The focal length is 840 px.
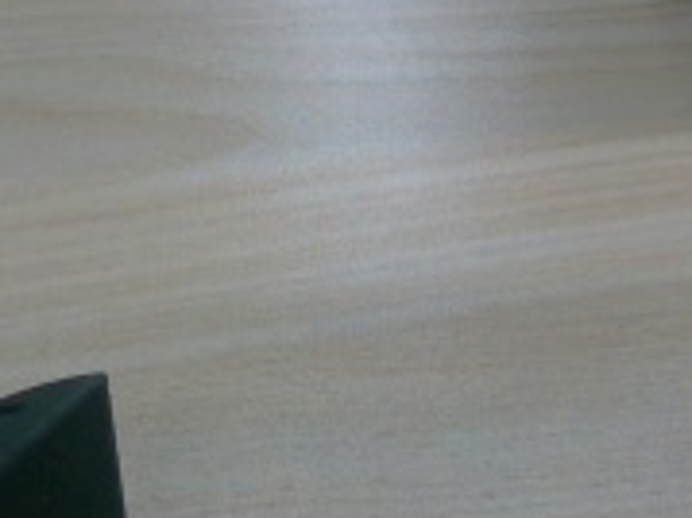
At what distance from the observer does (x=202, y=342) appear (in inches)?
6.83

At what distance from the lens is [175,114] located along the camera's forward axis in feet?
0.73

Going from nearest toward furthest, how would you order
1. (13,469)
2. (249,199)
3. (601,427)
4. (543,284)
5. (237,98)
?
(13,469) < (601,427) < (543,284) < (249,199) < (237,98)

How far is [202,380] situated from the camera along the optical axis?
16.7cm

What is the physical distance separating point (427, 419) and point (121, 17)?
159 mm

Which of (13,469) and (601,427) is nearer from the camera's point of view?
(13,469)

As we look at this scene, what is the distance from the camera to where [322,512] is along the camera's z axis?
0.15 meters

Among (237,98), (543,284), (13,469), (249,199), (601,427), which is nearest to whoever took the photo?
(13,469)

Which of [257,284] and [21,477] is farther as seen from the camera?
[257,284]

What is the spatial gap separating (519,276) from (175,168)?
8.7cm

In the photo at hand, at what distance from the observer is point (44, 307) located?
183 mm

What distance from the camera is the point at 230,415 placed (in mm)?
161

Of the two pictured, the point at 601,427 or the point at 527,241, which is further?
the point at 527,241

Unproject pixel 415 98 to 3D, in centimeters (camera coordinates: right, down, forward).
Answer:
(1.9, -4.1, 22.3)

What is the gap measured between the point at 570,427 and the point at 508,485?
0.02 meters

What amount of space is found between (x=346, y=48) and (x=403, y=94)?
0.03 metres

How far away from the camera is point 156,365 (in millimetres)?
170

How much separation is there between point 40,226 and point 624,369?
132 mm

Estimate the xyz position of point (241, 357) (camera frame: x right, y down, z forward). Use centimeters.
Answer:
(-2.0, 2.0, 17.0)

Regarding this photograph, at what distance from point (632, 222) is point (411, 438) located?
0.08 metres

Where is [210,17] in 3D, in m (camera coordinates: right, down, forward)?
(-0.037, -0.068, 0.253)

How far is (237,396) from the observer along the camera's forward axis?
0.537ft

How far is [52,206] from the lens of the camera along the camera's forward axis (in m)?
0.20
